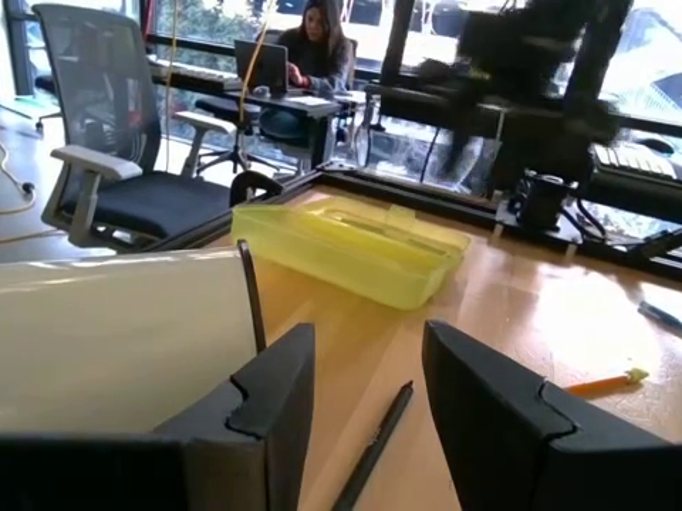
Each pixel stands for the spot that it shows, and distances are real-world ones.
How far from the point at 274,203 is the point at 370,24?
8.279 ft

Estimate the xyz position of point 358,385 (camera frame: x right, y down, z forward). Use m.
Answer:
(0.013, 0.100, 0.353)

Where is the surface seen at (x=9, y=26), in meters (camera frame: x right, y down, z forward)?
(-2.769, -1.917, 3.678)

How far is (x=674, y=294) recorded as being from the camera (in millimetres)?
629

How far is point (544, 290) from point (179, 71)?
224.3 centimetres

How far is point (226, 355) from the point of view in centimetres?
11.5

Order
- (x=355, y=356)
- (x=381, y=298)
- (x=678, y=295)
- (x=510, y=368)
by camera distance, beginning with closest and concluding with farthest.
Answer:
(x=510, y=368) < (x=355, y=356) < (x=381, y=298) < (x=678, y=295)

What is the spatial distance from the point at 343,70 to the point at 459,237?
7.044ft

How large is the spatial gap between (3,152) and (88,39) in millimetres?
2383

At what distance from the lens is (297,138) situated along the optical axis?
2.451 meters

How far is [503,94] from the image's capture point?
399 millimetres

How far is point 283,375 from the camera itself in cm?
7.7

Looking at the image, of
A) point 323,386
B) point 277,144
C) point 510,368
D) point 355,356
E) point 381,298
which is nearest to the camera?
point 510,368

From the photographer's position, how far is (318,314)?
0.433 meters

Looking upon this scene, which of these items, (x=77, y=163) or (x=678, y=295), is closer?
(x=678, y=295)

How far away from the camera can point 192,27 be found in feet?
10.501

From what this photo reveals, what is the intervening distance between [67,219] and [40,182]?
5.763 feet

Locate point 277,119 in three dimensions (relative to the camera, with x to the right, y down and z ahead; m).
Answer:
(-0.335, -0.712, 2.411)

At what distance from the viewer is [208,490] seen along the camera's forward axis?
4.4 centimetres

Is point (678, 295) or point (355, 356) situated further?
point (678, 295)

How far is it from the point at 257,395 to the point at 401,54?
1.120 m

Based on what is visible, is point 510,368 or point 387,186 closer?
point 510,368

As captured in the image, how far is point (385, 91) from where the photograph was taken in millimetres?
1135
